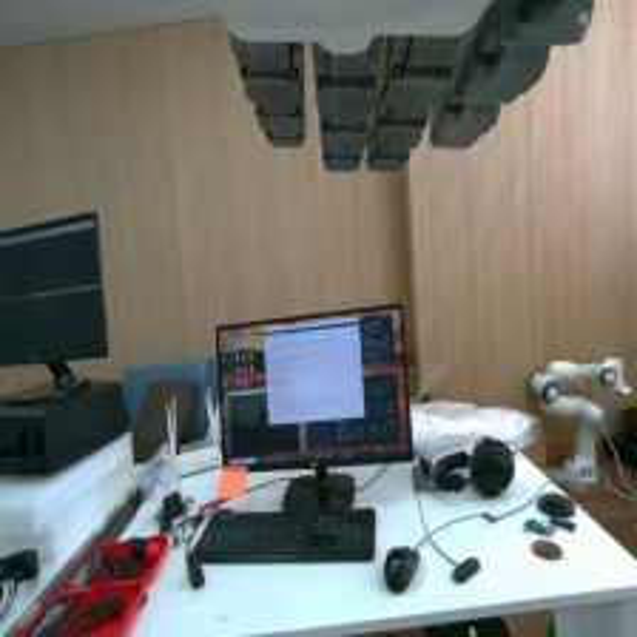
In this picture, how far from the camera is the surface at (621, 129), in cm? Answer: It's about 254.2 centimeters away.
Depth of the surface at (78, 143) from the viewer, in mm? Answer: Looks like 2729 millimeters.
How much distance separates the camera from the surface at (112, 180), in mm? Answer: It's about 2741 millimeters away.
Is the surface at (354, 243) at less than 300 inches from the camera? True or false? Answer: True
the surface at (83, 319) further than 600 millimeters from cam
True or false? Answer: True
